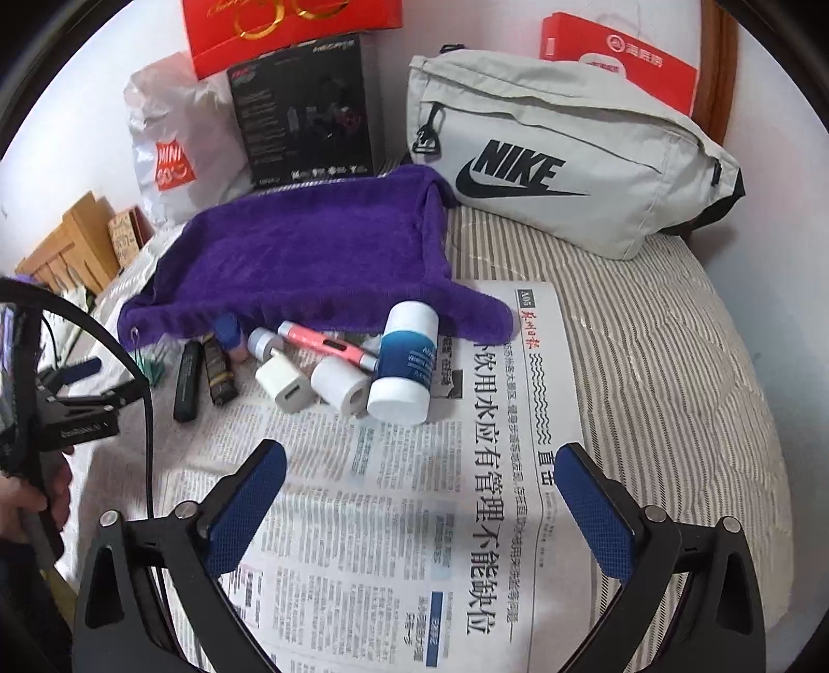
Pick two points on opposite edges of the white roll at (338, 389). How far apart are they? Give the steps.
True span ≈ 2.8 cm
Edges: (328, 402), (356, 368)
Apparent span = √((356 - 328)² + (402 - 368)²) = 44 px
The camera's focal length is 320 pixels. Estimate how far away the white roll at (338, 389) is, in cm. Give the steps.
Depth = focal length · true span / apparent span = 320 · 2.8 / 44 = 20.4 cm
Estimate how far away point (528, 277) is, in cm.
27.5
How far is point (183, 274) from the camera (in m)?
0.303
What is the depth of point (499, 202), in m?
0.314
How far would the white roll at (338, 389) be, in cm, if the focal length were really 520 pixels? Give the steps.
Depth = focal length · true span / apparent span = 520 · 2.8 / 44 = 33.1 cm
